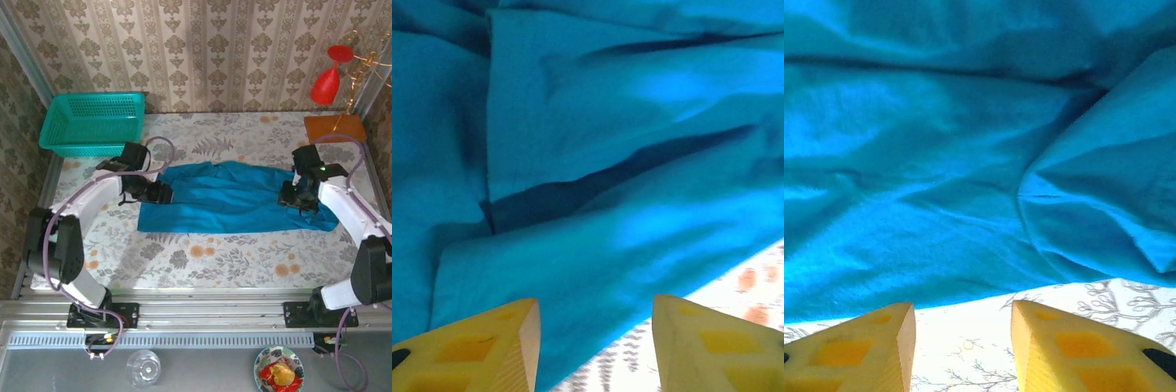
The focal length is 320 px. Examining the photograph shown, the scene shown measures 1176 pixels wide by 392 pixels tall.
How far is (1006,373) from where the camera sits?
0.21m

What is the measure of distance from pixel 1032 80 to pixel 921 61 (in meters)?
0.06

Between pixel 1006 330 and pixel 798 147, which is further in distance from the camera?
pixel 1006 330

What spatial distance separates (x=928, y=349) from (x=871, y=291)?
5.5 cm

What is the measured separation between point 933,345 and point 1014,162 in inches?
5.24

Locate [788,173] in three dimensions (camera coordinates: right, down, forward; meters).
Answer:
(-0.111, -0.013, 0.176)

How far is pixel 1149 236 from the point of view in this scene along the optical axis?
6.16 inches

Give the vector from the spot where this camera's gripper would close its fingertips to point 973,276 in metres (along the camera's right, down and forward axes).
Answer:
(0.001, 0.012, 0.097)

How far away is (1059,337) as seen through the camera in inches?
2.79

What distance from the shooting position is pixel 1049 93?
0.16 meters

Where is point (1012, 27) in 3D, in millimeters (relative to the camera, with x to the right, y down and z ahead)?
(15, -81, 154)

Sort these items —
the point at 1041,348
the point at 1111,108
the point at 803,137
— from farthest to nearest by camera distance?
the point at 803,137
the point at 1111,108
the point at 1041,348

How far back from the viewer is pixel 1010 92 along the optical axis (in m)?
0.16

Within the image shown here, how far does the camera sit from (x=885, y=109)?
0.16 meters

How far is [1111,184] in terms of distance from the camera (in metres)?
0.16

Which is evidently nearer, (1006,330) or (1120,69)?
(1120,69)

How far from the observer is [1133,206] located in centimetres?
15.6

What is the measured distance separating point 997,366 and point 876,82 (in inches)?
7.32

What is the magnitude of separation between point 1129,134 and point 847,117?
13.7 cm

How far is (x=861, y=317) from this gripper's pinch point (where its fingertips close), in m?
0.03

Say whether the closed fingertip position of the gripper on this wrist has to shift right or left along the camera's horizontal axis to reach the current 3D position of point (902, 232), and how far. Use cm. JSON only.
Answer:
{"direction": "left", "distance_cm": 4.1}

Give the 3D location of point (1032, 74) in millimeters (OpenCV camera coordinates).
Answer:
(26, -59, 157)

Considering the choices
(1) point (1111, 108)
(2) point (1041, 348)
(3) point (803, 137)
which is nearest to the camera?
(2) point (1041, 348)

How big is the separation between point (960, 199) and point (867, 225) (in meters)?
0.06

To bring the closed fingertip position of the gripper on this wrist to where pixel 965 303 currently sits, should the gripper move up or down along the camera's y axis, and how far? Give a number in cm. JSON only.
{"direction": "down", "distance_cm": 3.2}

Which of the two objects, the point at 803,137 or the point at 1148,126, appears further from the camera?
the point at 803,137

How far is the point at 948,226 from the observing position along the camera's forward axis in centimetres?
18.5
